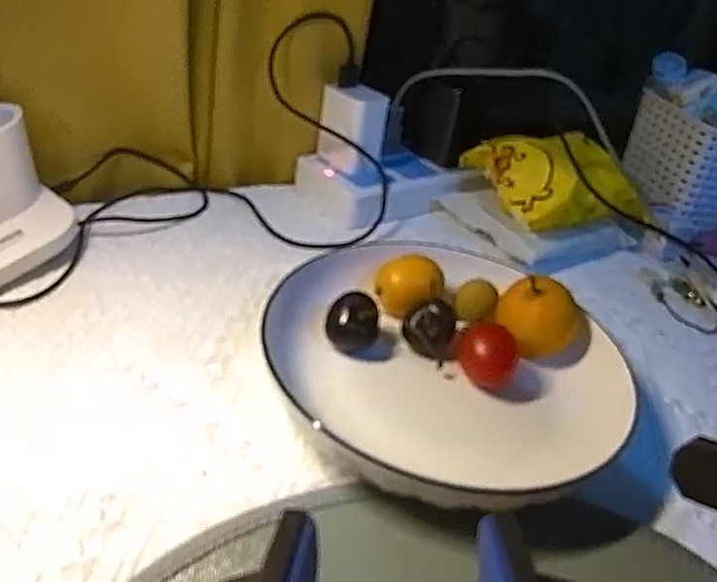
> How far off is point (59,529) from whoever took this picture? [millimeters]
189 mm
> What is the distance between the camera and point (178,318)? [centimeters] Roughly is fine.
30 cm
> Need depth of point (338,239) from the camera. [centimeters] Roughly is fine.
39 cm
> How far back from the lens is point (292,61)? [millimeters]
388 mm
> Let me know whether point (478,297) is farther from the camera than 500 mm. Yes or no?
No
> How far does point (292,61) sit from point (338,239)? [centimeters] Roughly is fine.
13 cm
